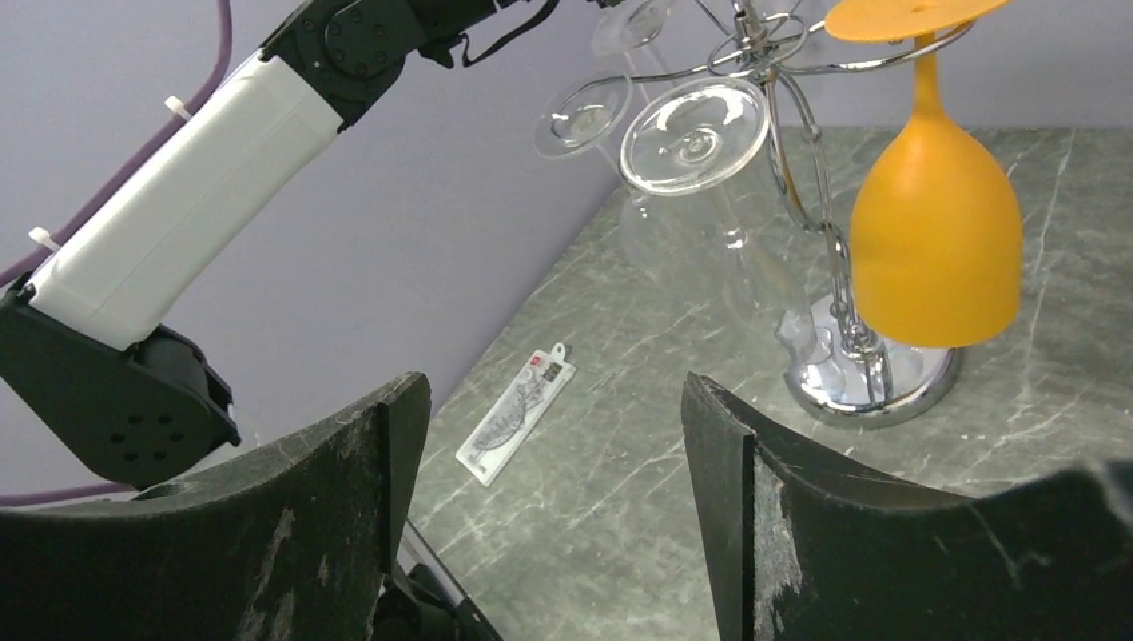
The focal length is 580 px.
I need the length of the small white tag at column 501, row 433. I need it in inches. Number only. 7.5
